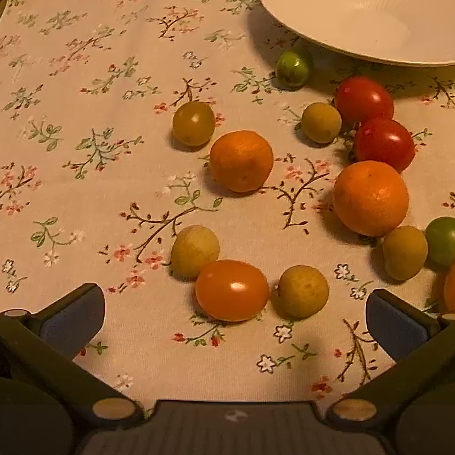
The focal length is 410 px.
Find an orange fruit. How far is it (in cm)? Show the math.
Pixel: (371, 198)
Endpoints: (370, 161), (370, 236)
Size in pixels = 236 - 161 = 75 px
True size ≈ 4.1 cm
Distance = focal length * true size / size in pixels = 410 * 4.1 / 75 = 22.4 cm
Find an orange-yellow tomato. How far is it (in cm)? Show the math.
Pixel: (230, 290)
Endpoints: (195, 290), (269, 290)
Size in pixels = 269 - 195 = 74 px
True size ≈ 3.6 cm
Distance = focal length * true size / size in pixels = 410 * 3.6 / 74 = 19.9 cm
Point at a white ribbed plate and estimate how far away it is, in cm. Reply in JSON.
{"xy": [380, 7], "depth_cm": 35.2}
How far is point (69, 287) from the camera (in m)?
0.22
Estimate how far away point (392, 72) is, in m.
0.30
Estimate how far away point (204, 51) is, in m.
0.33
